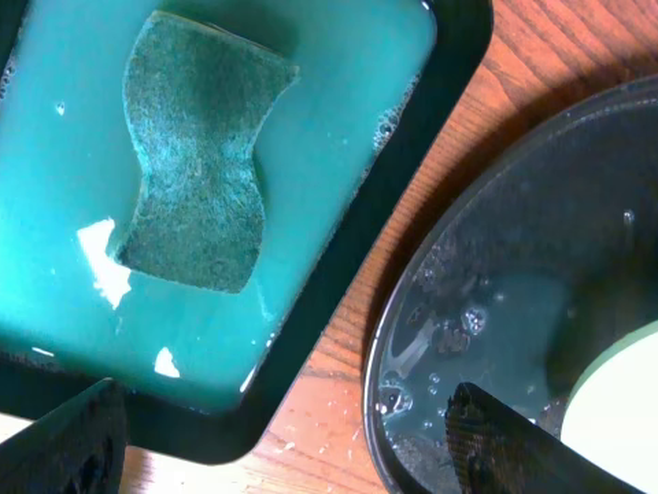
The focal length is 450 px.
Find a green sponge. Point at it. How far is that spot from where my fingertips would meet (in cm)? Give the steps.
Where the fingertips would meet: at (282, 406), depth ≈ 9.5 cm
Green sponge: at (196, 151), depth ≈ 20.2 cm
Forward = object depth - fingertip depth = 20.2 - 9.5 = 10.7 cm
Right of the fingertips ≈ -4.0 cm
Down from the fingertips ≈ -7.7 cm
Distance = √(forward² + right² + down²) = √(10.7² + (-4.0)² + (-7.7)²) = 13.8 cm
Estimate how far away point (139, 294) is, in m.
0.243
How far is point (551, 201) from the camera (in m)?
0.264
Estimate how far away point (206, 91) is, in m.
0.193
